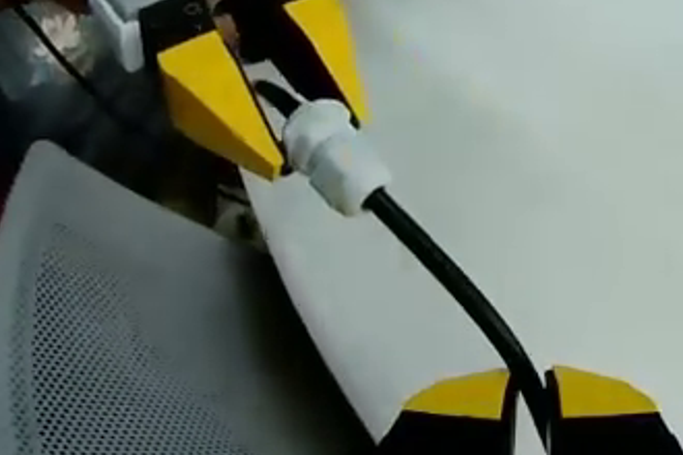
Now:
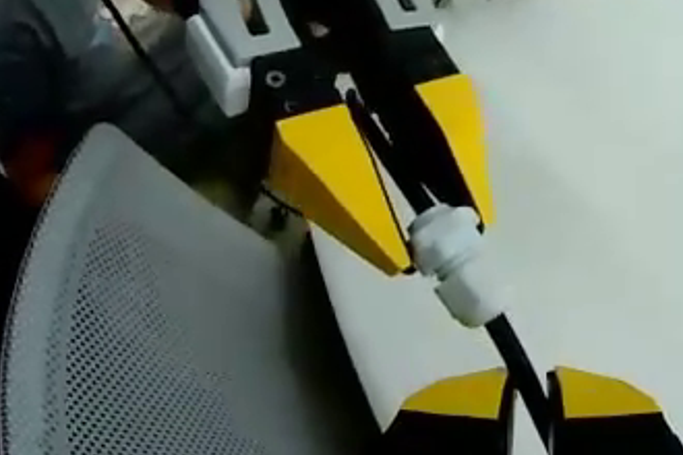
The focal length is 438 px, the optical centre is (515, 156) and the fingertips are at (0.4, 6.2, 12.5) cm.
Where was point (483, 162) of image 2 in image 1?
[351, 61]
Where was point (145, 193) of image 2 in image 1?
[93, 200]
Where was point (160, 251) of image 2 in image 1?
[116, 256]
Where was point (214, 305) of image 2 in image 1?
[176, 304]
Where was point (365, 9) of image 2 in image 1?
out of view
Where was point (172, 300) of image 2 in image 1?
[131, 302]
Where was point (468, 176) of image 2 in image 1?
[337, 75]
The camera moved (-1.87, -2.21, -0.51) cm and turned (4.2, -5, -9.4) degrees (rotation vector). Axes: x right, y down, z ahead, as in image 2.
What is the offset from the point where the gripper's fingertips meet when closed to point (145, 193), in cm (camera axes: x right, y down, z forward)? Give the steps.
Match in image 1: (93, 200)
Lens distortion: too large to triangulate
Depth ~ 19.4 cm
Right of the camera ~ -22.3 cm
Down from the camera ~ 2.2 cm
Offset = (right, down, depth) - fingertips = (-22.3, 2.2, 19.4) - (0.4, 6.2, 12.5) = (-22.7, -4.0, 6.9) cm
Between the fingers? no
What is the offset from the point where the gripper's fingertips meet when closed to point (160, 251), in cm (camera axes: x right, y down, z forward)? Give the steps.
Match in image 1: (116, 256)
Lens distortion: too large to triangulate
Depth ~ 18.7 cm
Right of the camera ~ -20.5 cm
Down from the camera ~ 5.5 cm
Offset = (right, down, depth) - fingertips = (-20.5, 5.5, 18.7) - (0.4, 6.2, 12.5) = (-20.9, -0.7, 6.2) cm
Between the fingers? no
